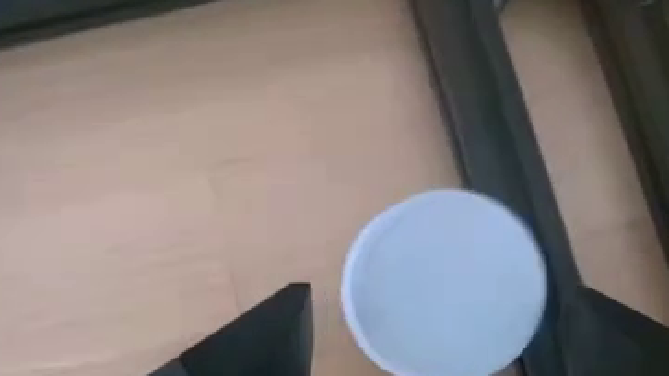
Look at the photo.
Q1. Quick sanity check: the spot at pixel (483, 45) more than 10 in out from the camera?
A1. no

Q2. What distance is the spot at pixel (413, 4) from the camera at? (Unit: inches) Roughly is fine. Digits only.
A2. 8

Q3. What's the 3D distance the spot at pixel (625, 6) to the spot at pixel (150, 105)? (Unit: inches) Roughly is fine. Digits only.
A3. 6

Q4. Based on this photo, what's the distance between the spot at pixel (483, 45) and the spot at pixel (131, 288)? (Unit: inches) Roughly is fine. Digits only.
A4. 5

